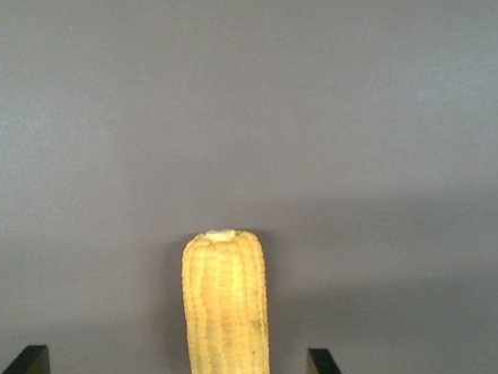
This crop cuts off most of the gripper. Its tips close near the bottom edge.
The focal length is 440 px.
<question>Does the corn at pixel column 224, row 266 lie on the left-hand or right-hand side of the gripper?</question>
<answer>right</answer>
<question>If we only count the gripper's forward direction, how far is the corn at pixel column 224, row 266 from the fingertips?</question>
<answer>roughly 79 mm</answer>
